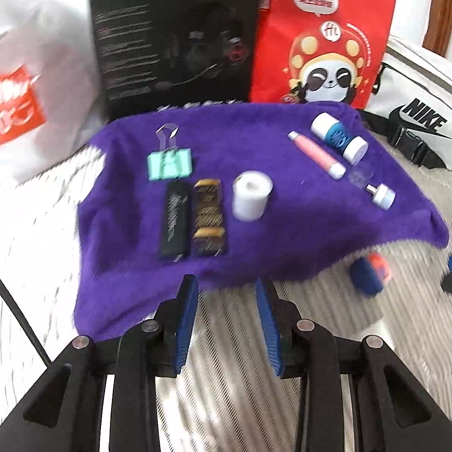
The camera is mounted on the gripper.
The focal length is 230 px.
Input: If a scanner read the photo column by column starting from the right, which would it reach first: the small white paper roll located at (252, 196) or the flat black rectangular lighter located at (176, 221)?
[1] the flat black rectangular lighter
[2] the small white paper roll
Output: [2]
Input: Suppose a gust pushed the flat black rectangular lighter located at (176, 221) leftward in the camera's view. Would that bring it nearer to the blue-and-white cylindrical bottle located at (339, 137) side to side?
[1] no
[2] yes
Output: [1]
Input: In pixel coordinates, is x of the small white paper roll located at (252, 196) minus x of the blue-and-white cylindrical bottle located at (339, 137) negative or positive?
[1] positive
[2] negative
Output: [2]
